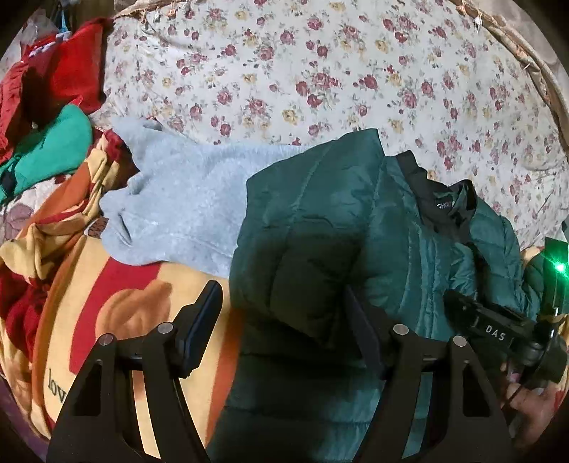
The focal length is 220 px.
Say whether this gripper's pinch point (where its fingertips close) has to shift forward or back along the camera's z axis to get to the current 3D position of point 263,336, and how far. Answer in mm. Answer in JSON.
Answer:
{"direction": "forward", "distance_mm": 27}

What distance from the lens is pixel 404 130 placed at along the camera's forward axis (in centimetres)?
28.8

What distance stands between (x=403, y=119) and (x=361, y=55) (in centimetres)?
12.7

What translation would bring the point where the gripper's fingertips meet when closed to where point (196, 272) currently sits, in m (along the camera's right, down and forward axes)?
(-0.085, 0.004, 0.075)

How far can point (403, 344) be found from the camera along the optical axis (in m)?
0.063

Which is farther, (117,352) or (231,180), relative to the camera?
(231,180)

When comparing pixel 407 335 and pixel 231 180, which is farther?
pixel 231 180

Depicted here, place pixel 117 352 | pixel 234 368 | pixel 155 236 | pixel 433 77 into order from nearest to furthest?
pixel 117 352 → pixel 234 368 → pixel 155 236 → pixel 433 77

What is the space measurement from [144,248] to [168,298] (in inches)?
2.52

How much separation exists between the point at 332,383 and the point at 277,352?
5.0 cm

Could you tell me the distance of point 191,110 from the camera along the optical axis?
1.038 ft

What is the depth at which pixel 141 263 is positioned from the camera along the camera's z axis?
0.660 feet

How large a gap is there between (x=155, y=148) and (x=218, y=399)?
13.19 inches

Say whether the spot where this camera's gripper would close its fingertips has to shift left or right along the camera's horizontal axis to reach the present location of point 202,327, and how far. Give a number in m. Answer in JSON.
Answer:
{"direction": "left", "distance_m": 0.034}

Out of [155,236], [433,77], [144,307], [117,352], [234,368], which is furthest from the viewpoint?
[433,77]

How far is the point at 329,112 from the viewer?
0.296 metres

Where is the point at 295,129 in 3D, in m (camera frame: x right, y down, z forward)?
(0.021, -0.158, 0.309)

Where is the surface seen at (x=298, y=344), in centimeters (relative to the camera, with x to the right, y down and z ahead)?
(1.2, 8.5, 15.2)

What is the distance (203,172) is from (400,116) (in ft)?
1.035

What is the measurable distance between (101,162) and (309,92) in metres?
0.350

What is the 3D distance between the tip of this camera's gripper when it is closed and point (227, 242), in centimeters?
11.6

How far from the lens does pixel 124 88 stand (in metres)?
0.307

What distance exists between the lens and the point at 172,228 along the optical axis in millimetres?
203

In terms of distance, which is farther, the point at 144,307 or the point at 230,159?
the point at 230,159

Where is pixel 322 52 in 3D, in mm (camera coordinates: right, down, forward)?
(65, -293, 262)

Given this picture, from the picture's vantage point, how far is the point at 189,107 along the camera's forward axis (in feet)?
1.034

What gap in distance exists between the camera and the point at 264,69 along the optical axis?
0.293 metres
